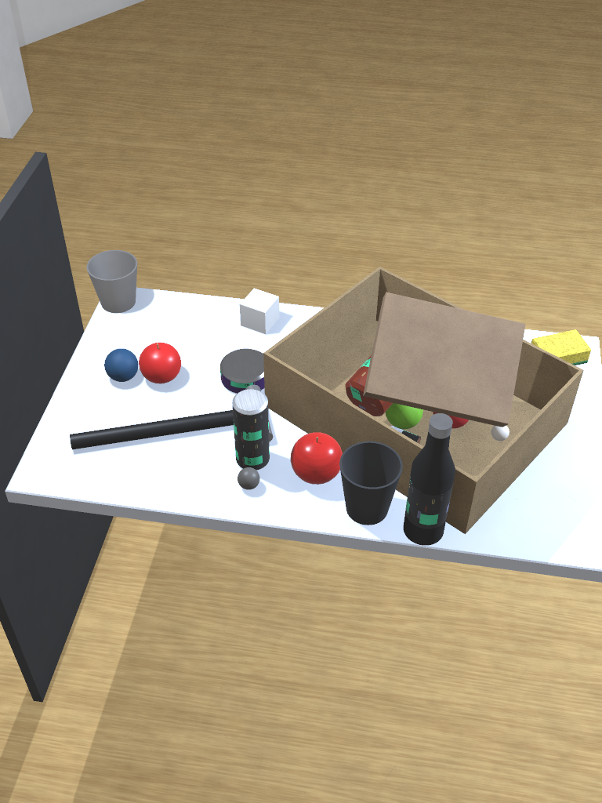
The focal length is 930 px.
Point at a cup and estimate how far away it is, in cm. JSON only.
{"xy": [117, 289], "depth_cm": 167.0}
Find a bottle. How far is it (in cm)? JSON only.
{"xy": [430, 485], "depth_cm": 125.8}
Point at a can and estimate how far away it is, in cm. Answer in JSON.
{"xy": [251, 429], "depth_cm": 138.0}
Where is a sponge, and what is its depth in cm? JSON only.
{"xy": [565, 346], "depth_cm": 161.2}
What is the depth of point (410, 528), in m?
1.343
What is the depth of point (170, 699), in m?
1.918
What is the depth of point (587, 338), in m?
1.678
